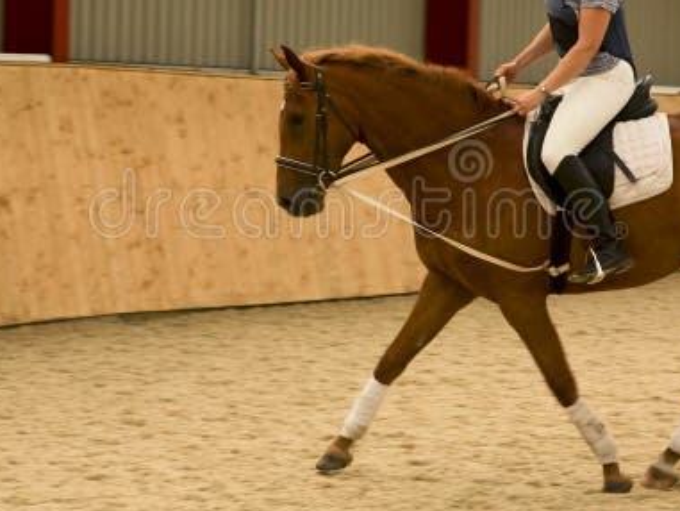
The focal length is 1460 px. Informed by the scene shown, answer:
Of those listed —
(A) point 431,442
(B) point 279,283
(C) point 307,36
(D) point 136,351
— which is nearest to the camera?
(A) point 431,442

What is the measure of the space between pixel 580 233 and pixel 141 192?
5126mm

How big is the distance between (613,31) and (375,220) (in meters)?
6.24

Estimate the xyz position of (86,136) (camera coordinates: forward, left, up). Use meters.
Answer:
(10.01, 1.74, 0.81)

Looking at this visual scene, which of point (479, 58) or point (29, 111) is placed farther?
point (479, 58)

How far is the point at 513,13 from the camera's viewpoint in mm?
15267

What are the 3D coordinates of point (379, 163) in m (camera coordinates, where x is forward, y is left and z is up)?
(5.75, -0.16, 0.36)

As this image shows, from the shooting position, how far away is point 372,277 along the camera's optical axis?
11886mm

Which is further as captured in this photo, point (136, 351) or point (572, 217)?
point (136, 351)

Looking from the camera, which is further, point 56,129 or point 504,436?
point 56,129

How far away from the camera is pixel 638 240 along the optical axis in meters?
5.86

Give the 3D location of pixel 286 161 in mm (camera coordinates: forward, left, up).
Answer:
(5532, 203, 356)

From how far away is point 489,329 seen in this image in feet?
34.7

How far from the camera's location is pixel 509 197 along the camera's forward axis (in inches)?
227

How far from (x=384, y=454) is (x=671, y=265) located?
1.50 meters

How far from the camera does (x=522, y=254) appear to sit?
18.7 ft

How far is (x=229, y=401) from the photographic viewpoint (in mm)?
7661

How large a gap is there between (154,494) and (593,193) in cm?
204

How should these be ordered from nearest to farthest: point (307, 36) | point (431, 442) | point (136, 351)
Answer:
1. point (431, 442)
2. point (136, 351)
3. point (307, 36)

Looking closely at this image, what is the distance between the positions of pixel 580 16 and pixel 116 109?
5.36 metres

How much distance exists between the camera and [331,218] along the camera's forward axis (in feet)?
37.6

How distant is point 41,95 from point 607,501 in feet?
18.2

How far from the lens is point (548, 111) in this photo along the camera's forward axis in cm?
575
